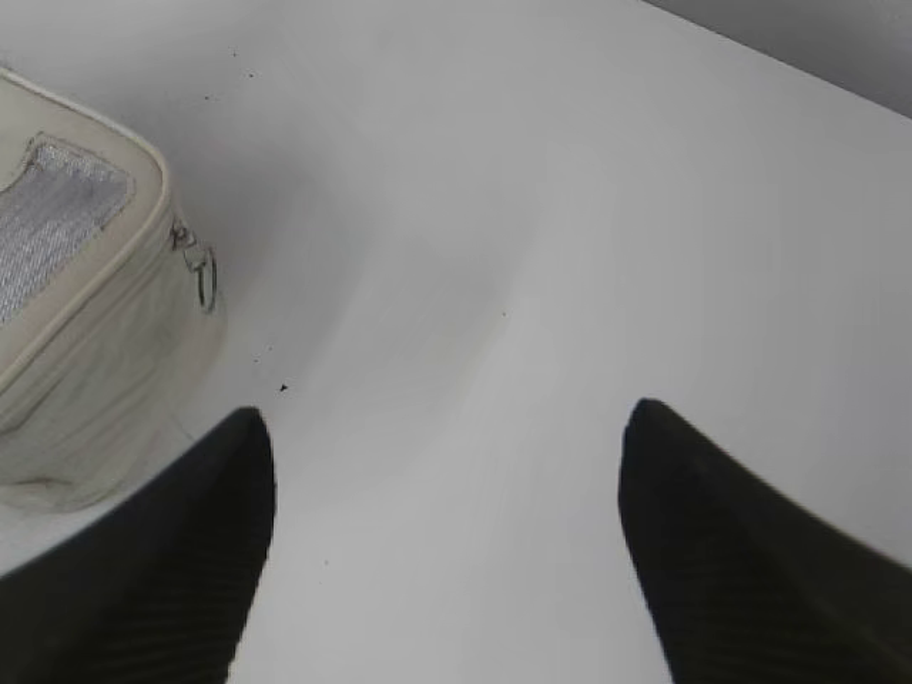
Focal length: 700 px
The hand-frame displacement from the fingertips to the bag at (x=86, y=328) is 11.8 cm to the left, 2.6 cm down and 11.2 cm forward.
